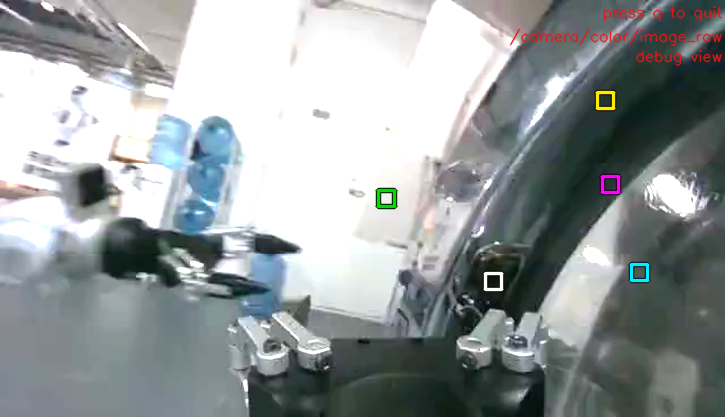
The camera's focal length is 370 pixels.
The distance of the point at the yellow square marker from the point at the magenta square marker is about 45 mm.
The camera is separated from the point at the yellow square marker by 174 mm.
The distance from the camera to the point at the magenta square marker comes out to 193 mm.
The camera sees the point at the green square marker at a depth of 1457 mm.
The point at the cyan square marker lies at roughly 198 mm from the camera.
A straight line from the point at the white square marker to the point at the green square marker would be 1259 mm long.
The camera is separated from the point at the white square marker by 202 mm.
